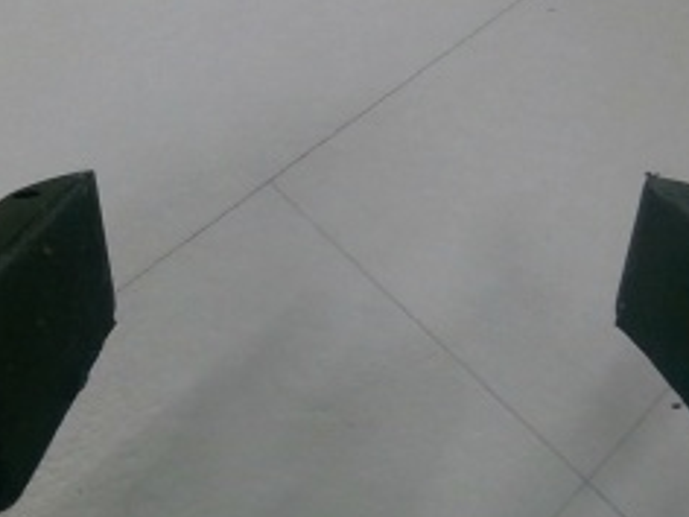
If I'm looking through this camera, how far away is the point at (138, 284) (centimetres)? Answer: 13.9 cm.
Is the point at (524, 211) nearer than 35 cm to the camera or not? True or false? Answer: True.
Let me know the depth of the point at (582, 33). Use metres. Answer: 0.173 m.
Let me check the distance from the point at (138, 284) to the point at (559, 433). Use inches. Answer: 3.6 in.
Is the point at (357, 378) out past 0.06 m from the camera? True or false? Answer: True.
